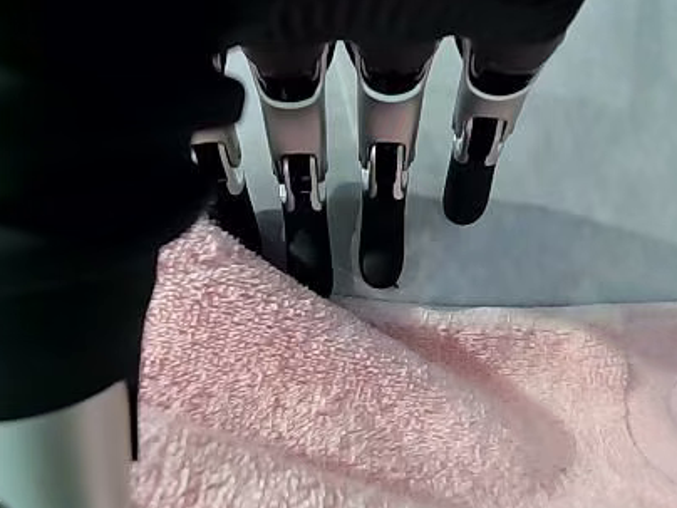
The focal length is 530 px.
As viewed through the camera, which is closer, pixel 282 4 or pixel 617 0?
pixel 282 4

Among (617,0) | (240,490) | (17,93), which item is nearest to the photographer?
(17,93)

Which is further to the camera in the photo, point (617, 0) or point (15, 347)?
point (617, 0)

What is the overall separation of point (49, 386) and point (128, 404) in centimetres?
1.3

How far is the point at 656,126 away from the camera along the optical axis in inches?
7.27

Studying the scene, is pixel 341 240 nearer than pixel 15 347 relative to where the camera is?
No

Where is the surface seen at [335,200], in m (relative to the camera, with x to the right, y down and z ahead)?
(-0.001, -0.017, 0.177)

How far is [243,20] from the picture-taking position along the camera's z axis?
63mm

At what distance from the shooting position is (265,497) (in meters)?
0.107

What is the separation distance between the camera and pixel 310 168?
0.487ft

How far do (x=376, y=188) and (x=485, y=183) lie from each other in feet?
0.094

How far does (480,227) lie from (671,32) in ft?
0.268

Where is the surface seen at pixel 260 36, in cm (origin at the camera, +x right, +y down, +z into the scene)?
(-1.0, -2.7, 7.2)

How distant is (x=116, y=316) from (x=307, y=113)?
87mm

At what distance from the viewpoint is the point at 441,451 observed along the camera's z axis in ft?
0.492

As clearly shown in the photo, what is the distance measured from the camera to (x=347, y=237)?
18.0cm

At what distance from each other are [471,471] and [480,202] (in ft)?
0.254

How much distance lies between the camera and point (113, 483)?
0.071 metres

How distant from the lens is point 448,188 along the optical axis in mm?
150

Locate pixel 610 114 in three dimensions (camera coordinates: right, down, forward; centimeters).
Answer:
(9.0, -4.5, 18.2)

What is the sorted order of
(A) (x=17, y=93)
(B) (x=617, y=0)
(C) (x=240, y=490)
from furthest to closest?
(B) (x=617, y=0) > (C) (x=240, y=490) > (A) (x=17, y=93)

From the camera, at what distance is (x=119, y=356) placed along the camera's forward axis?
65 millimetres

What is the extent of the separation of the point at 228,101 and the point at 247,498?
0.079 m
